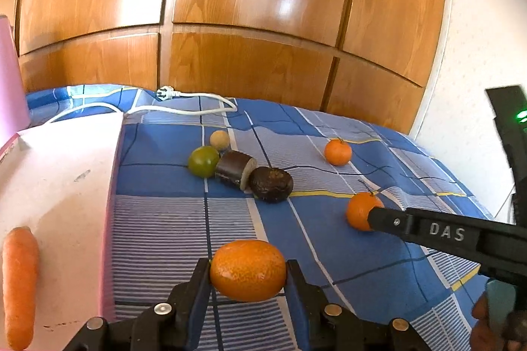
The span of the dark round fruit near (270, 184) from edge to edge is 4 cm.
Along the camera's viewing axis, the dark round fruit near (270, 184) is 21 cm out.
The big orange near (247, 268) is approximately 4 cm in width.
The distance between the lens and the green fruit near (203, 160) is 22 cm.
